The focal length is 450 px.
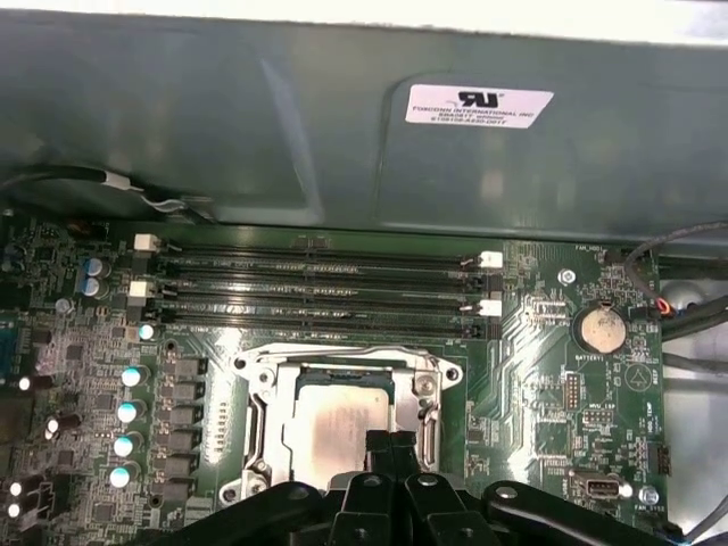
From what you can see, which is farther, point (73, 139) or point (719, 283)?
point (719, 283)

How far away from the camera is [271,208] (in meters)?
0.196

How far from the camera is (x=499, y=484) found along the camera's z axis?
111mm

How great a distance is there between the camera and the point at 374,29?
62 millimetres

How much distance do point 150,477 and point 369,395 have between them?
101mm

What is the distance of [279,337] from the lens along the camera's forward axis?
0.202 metres

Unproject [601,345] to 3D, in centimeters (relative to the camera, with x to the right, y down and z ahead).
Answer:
(10.6, 3.0, 19.8)

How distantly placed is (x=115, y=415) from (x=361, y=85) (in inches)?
7.06

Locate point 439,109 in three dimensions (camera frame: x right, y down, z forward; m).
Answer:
(0.018, -0.039, 0.103)

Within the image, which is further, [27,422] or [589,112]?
[27,422]

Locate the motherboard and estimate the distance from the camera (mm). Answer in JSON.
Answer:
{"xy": [546, 342], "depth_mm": 203}

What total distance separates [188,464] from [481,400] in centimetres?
12.9

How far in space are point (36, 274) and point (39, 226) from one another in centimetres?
2.3

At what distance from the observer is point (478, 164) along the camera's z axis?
0.434 ft

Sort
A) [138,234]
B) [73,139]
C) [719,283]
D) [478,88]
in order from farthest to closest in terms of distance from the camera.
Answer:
[719,283] → [138,234] → [73,139] → [478,88]

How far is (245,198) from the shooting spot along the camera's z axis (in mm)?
184

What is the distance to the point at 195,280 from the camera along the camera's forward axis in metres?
0.203

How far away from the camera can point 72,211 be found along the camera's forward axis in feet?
0.632
